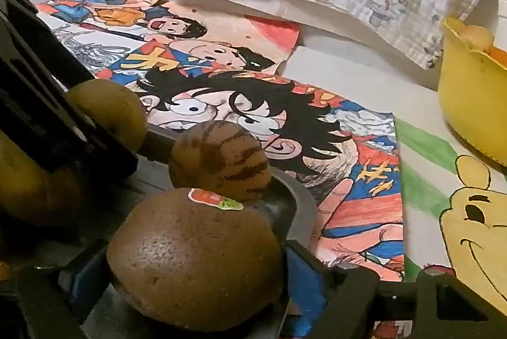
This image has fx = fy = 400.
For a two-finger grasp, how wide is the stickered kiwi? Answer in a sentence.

I'd estimate 2.2in.

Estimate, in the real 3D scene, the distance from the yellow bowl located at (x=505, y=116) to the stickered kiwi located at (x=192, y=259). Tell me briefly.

12.5in

